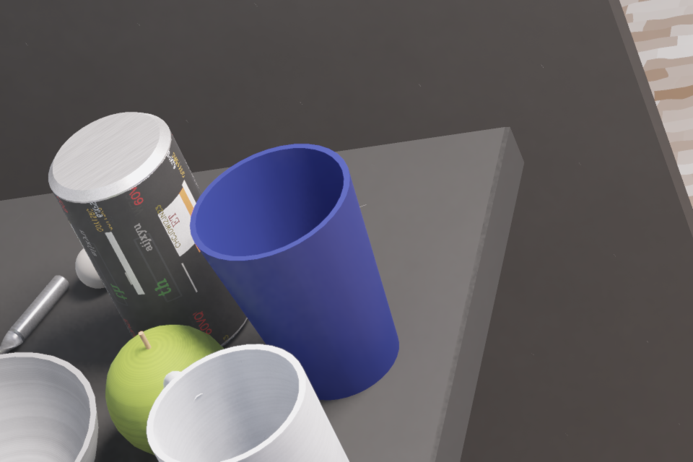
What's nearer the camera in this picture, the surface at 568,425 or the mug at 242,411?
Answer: the mug at 242,411
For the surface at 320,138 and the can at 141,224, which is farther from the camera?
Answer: the surface at 320,138
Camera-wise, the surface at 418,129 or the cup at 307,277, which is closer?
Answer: the cup at 307,277
